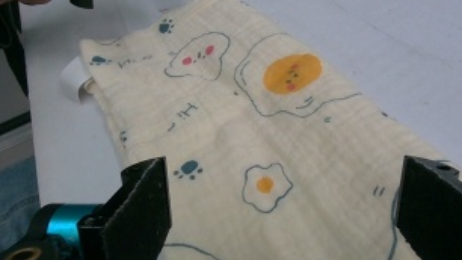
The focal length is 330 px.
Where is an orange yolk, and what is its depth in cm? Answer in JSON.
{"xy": [292, 73], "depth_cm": 20.1}
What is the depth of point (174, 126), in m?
0.223
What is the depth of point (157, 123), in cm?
22.8
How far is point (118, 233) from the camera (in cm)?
7.2
